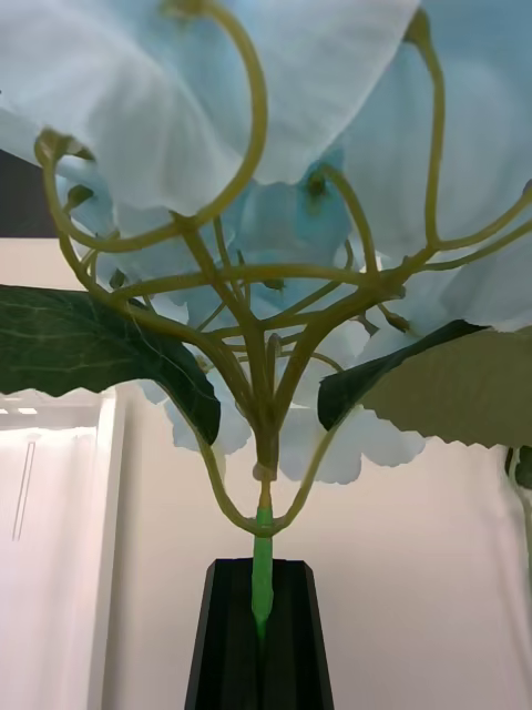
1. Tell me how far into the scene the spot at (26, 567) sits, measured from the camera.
32.0 cm
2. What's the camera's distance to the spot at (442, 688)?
32.2 cm
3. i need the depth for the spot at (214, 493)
35.7 cm
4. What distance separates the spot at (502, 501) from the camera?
38.7 cm
